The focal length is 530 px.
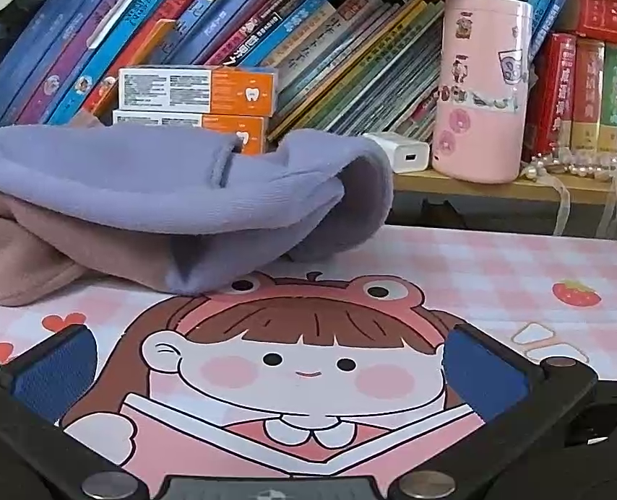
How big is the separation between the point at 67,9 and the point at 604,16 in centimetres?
57.7

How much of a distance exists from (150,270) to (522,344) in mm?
221

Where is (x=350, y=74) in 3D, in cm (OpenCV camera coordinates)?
(4.2, -16.7, 49.9)

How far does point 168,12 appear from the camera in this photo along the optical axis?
1.591ft

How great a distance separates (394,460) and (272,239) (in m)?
0.142

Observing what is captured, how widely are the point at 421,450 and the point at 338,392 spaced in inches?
2.03

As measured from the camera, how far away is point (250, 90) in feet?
1.495

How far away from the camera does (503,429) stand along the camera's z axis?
0.212 ft

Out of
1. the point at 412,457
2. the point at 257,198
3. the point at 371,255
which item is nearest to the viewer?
the point at 412,457

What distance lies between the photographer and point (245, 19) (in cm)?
48.5

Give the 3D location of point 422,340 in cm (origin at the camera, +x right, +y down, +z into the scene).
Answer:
(6.3, 5.0, 29.0)

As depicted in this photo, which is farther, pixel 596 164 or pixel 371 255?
pixel 596 164

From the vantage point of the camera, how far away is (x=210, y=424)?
217mm

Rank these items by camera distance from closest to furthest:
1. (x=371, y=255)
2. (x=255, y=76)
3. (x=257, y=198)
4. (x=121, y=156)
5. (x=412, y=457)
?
(x=412, y=457) → (x=257, y=198) → (x=121, y=156) → (x=371, y=255) → (x=255, y=76)

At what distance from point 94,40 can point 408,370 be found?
447 millimetres

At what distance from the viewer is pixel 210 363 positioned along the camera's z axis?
259 mm

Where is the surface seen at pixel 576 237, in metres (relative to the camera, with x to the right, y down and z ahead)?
(0.246, -0.007, 0.451)

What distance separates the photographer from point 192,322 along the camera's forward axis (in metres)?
0.292

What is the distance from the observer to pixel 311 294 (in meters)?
0.334

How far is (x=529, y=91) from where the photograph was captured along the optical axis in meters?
0.509

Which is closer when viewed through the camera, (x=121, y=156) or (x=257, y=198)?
(x=257, y=198)

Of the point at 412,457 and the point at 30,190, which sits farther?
the point at 30,190

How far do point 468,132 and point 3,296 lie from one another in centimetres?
37.6
